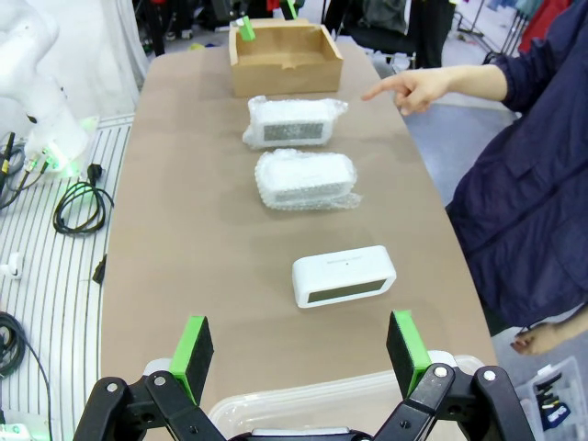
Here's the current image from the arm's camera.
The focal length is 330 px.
Between point column 123, row 323 and point column 472, row 13, the nearer to the camera turns out to be point column 123, row 323.
Relative to the camera, point column 279, row 139 sits at a depth of 62.2 cm.
The camera depth at point column 558, row 382 is 116.4 cm.
Point column 254, row 261 has a depth from the camera of 50.7 cm.
The distance from the camera to point column 204, row 183 is 58.0 cm.
Relative to the camera, point column 274, row 115 sits at a depth of 56.9 cm.
The Euclidean distance from point column 279, row 139 to point column 558, row 382 measures 173.8 cm.
